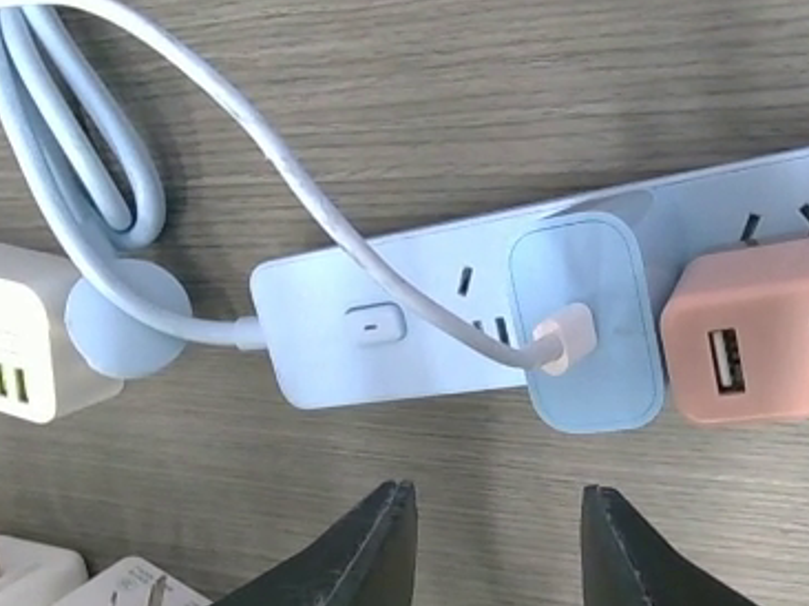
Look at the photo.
**Would a block dropped immediately to the image-right of the pink two-port plug crowd the space between the pink two-port plug and the blue charger?**
no

**After turning the image 90 degrees clockwise, is the pink two-port plug below or above the blue charger?**
below

